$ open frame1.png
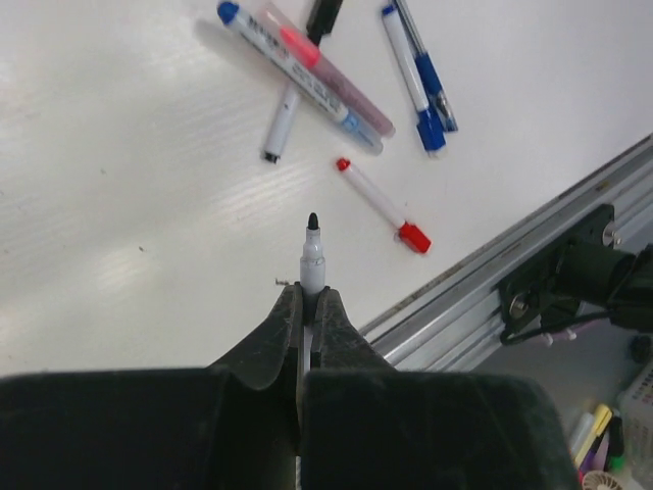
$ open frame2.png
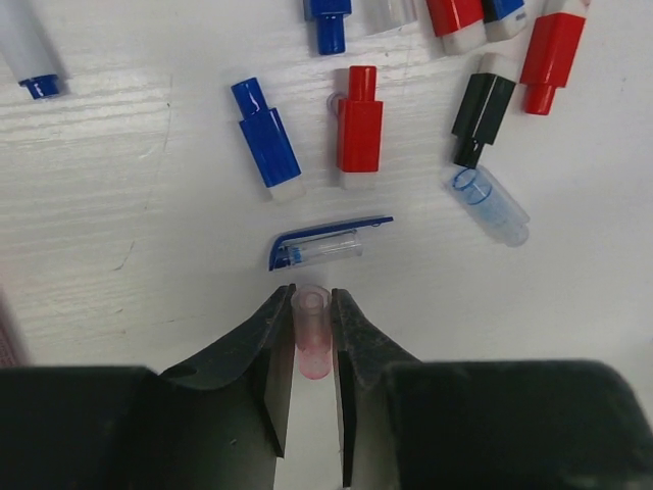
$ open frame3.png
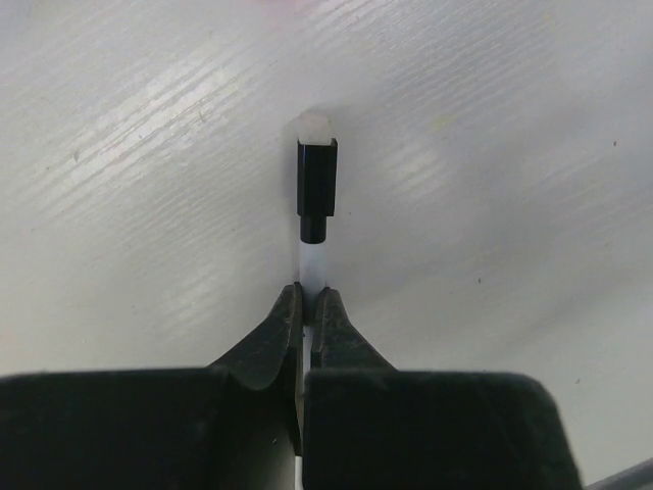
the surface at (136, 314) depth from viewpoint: 15.0 centimetres
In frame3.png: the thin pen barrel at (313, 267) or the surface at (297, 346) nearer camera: The surface at (297, 346)
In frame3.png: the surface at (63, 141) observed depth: 12.4 centimetres
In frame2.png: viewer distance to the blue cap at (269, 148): 12.7 centimetres
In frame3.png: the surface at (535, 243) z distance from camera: 15.3 centimetres
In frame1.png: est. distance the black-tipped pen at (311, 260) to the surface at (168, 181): 12.7 centimetres
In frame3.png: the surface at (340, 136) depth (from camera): 13.1 centimetres
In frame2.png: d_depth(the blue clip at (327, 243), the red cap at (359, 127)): 2.2 centimetres
